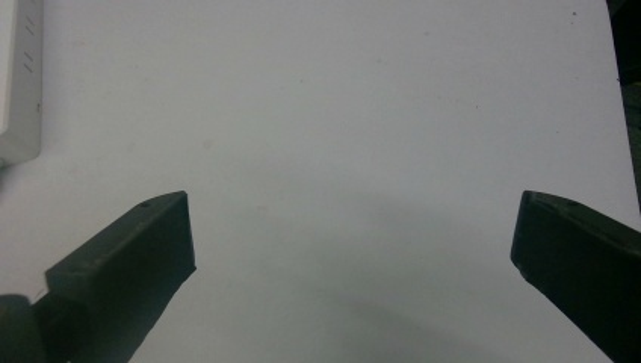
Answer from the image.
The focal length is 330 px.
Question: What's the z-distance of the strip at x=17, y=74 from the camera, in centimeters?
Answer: Roughly 21.3 cm from the viewpoint.

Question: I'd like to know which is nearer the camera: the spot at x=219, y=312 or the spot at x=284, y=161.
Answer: Pretty sure it's the spot at x=219, y=312.

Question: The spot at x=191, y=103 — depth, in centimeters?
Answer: The depth is 22.5 cm.

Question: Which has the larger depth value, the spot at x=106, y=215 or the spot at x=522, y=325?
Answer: The spot at x=106, y=215 is farther.

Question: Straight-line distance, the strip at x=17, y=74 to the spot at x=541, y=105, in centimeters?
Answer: Around 34.9 cm, point to point.

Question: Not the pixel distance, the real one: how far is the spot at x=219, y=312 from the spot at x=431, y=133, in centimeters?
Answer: My estimate is 16.0 cm.

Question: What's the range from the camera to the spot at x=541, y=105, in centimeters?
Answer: Depth: 22.2 cm.

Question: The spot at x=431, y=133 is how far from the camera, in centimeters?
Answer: Close to 21.0 cm.

